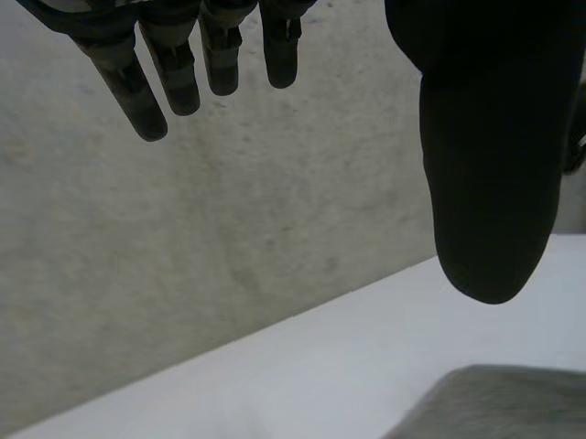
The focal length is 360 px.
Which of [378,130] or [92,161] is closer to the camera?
[92,161]

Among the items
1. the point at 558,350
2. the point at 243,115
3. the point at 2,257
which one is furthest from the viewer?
the point at 243,115

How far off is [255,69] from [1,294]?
22.24 inches

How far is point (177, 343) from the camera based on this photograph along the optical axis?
625mm

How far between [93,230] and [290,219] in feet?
1.132

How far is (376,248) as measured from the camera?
785mm

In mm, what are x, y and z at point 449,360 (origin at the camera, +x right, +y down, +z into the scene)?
(175, 156, 401)

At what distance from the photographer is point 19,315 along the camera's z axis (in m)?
0.541

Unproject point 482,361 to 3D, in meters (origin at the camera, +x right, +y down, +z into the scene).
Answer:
(0.201, 0.148, 0.379)

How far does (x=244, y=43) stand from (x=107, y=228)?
1.386 ft

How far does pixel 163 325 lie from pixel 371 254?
0.438 m

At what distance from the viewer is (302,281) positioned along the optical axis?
2.352 ft

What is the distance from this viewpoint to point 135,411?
49.2 centimetres

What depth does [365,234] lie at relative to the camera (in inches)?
30.49

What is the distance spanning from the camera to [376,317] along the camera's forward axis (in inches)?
22.93

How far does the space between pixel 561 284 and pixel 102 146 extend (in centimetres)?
73.0

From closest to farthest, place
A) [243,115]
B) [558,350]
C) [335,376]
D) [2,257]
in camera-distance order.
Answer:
1. [558,350]
2. [335,376]
3. [2,257]
4. [243,115]

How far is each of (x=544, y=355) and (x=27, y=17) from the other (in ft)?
2.720

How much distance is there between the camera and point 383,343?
489 mm

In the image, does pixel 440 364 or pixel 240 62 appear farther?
pixel 240 62

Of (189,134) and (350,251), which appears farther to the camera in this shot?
(350,251)

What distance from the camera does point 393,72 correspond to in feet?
2.670

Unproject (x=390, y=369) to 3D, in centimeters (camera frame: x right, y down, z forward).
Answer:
(11.3, 17.2, 41.8)
